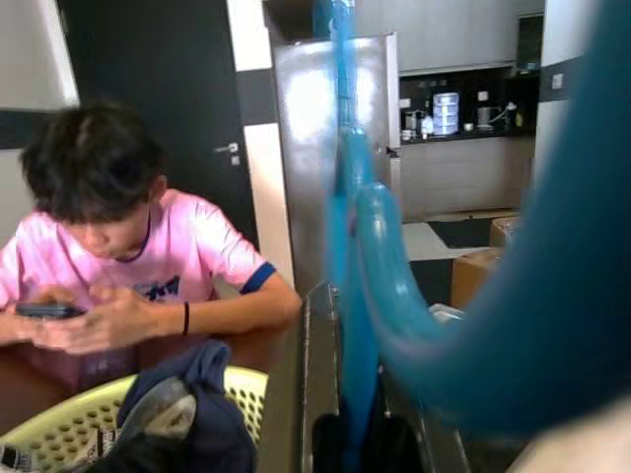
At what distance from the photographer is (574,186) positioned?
0.049 m

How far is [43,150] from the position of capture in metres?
0.516

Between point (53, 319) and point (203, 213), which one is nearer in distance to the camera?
point (53, 319)

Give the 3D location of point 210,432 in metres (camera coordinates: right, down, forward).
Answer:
(-0.101, 0.185, 0.375)

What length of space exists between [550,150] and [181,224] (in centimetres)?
72.2

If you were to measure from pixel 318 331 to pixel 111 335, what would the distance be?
53.4cm

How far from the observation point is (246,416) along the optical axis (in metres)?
0.398

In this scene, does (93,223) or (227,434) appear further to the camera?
(93,223)

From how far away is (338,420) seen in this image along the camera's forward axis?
0.065 meters

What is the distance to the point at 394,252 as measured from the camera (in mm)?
70

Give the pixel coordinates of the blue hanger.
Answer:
(365, 256)

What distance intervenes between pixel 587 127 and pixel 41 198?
633mm

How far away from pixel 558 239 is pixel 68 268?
772 millimetres

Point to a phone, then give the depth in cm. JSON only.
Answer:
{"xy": [44, 310], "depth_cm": 51.0}

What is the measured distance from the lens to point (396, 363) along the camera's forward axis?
2.67 inches

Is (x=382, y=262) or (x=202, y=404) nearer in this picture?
(x=382, y=262)

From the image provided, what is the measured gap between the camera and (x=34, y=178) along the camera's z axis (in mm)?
525

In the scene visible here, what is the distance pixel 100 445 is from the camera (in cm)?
36.1

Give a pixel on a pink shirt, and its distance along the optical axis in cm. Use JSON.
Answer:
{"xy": [186, 246], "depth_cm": 72.8}

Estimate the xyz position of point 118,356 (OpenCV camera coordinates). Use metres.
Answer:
(-0.301, 0.184, 0.605)
